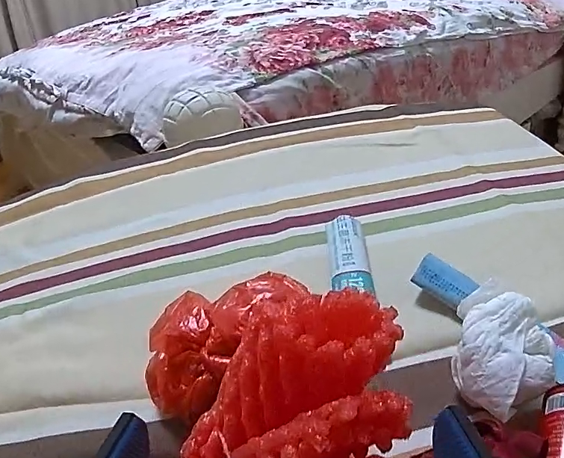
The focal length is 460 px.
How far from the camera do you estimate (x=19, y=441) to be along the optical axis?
168 millimetres

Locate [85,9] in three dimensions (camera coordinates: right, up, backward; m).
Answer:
(-1.186, 1.392, -2.409)

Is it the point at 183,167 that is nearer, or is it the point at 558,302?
the point at 558,302

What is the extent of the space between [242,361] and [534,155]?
301 mm

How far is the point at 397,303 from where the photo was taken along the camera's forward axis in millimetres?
211

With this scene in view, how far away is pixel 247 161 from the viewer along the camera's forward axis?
350mm

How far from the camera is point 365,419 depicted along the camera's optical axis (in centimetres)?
10.0

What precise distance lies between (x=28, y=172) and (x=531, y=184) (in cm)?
191.6

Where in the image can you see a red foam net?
(284, 397)

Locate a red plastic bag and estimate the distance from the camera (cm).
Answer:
(194, 338), 16.5 cm

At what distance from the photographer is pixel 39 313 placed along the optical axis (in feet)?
0.779

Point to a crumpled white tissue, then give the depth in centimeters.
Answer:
(500, 360), 14.3 centimeters

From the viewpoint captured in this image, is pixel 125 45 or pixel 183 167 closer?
pixel 183 167

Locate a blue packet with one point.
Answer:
(448, 285)

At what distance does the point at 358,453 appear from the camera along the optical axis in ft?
0.333

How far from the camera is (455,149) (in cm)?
33.0

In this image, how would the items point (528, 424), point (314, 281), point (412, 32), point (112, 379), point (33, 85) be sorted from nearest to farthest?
point (528, 424)
point (112, 379)
point (314, 281)
point (412, 32)
point (33, 85)

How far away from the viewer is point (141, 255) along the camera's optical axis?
0.271m

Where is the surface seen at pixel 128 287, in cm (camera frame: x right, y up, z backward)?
(-8.6, -3.1, -24.6)

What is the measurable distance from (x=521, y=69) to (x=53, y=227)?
128.7cm

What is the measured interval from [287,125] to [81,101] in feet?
1.478

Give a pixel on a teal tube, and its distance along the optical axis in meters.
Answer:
[347, 255], 0.229 meters
